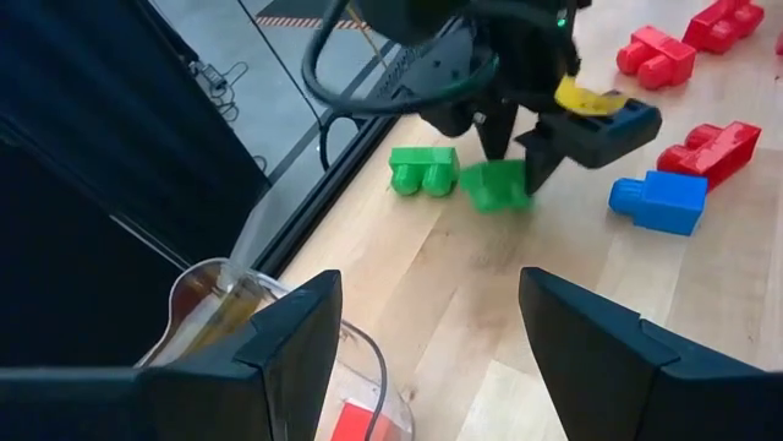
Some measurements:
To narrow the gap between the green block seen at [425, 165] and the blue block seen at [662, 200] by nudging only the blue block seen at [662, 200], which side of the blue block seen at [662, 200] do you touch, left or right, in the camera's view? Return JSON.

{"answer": "right"}

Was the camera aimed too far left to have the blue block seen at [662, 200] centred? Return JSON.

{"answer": "yes"}

